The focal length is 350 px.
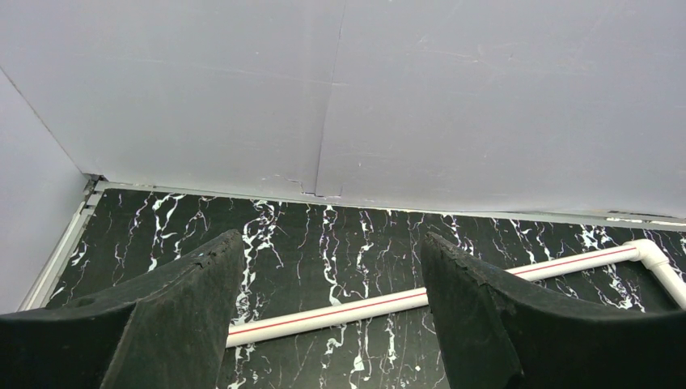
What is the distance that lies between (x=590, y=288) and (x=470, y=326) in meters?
0.61

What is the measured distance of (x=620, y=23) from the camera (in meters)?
0.38

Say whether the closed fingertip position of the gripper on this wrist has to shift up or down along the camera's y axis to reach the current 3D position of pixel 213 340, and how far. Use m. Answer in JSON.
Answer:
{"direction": "down", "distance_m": 0.028}

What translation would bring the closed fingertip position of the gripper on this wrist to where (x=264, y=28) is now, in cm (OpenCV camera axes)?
(-7.7, -20.2, 22.9)

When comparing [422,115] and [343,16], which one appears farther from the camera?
[422,115]

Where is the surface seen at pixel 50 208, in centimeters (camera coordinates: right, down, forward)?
(-43.1, 1.6, 52.0)

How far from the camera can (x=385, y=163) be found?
0.54 meters

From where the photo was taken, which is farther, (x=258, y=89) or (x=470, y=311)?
(x=258, y=89)

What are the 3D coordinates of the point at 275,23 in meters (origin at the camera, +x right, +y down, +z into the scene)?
(-0.066, -0.187, 0.374)

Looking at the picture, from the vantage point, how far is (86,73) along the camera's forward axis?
0.43m

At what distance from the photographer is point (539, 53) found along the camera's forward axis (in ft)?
1.33

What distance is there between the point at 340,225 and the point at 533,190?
13.60 inches

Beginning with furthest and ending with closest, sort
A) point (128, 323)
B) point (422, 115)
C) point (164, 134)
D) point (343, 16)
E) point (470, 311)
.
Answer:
point (164, 134) > point (422, 115) > point (343, 16) > point (470, 311) > point (128, 323)

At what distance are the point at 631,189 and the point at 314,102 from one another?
58.6cm

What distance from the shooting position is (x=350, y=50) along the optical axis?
1.305ft

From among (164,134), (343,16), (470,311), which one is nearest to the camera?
(470,311)

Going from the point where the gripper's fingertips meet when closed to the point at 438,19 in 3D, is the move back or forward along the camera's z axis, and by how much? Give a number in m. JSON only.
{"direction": "forward", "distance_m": 0.222}

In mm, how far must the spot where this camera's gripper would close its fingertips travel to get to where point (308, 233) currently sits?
420

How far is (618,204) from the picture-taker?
65.3 centimetres

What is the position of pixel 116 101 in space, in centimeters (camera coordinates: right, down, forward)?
(-29.4, -12.9, 46.4)

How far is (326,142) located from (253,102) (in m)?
0.12

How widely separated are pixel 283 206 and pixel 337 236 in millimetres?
106

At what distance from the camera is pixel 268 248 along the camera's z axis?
0.54 m

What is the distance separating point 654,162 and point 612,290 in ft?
0.71

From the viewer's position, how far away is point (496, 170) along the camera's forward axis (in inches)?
22.18

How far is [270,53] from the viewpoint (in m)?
0.40

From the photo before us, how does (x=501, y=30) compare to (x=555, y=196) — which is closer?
(x=501, y=30)
